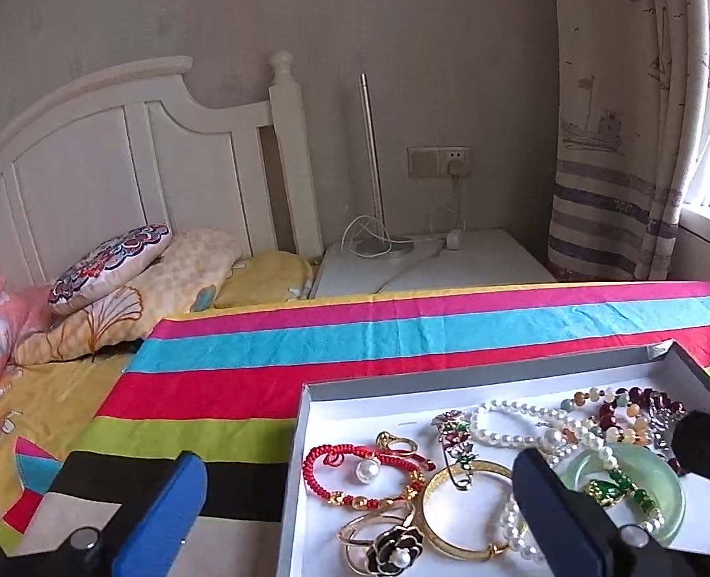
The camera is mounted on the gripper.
**Question:** From the camera, how far is the surface at (336, 418)? Roughly is fine. Write numbers in words.
**Answer:** Twenty-five centimetres.

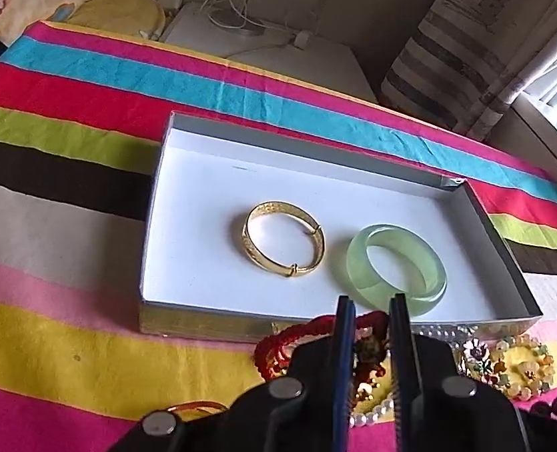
**Question:** From the camera, how far is the surface at (479, 23)? Roughly is fine. Write numbers in words.
**Answer:** Seventy-eight centimetres.

